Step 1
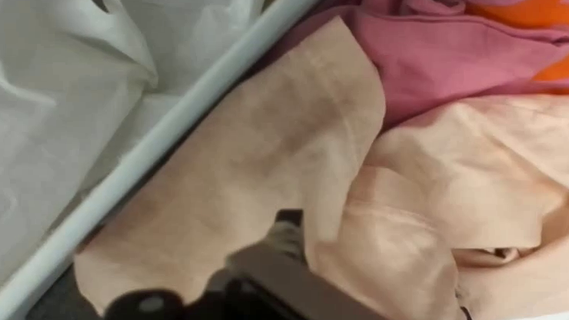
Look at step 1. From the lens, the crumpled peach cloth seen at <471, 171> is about 24.2 cm away.
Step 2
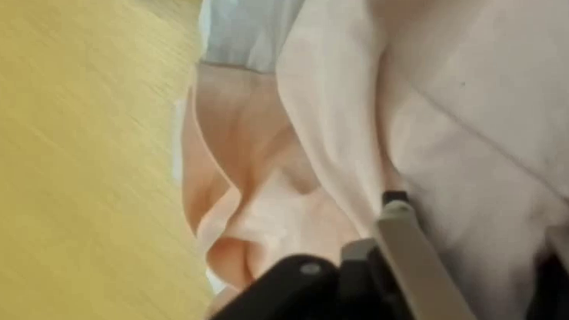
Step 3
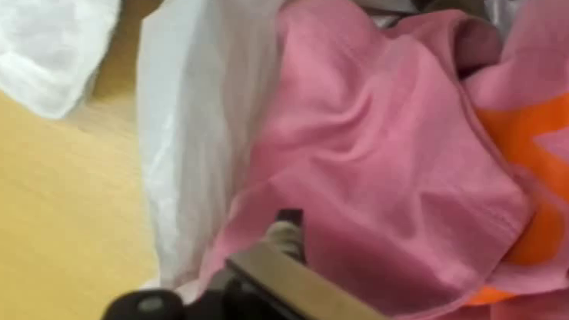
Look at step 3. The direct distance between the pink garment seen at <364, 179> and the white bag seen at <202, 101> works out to 6.8 cm.
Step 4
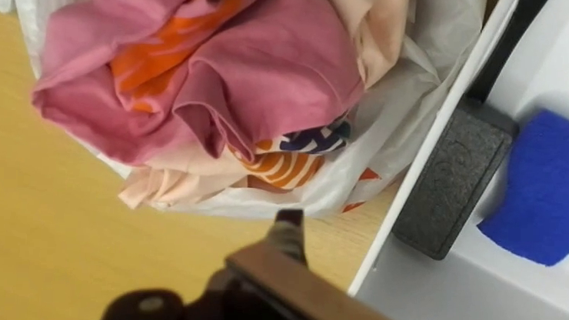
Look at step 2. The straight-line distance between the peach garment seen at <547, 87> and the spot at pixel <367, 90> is 4.2 cm.
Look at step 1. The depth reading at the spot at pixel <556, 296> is 26.5 cm.
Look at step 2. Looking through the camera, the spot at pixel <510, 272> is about 12.0 cm away.
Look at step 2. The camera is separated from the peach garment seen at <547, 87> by 12.0 cm.
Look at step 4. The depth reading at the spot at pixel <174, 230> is 60.3 cm.
